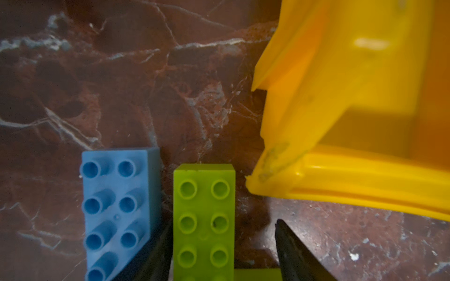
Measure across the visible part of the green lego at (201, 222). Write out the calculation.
Actual size ≈ 3.1 cm
Edges: (173, 222), (234, 222)
Size in the image = 234 − 173 = 61 px
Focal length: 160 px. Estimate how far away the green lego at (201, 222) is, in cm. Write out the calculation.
Distance = focal length × actual size ÷ size in the image = 160 × 3.1 ÷ 61 = 8.1 cm
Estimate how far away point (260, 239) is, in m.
0.10
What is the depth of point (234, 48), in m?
0.10
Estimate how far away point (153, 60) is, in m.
0.10
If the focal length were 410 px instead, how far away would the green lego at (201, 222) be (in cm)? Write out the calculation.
Distance = focal length × actual size ÷ size in the image = 410 × 3.1 ÷ 61 = 20.8 cm
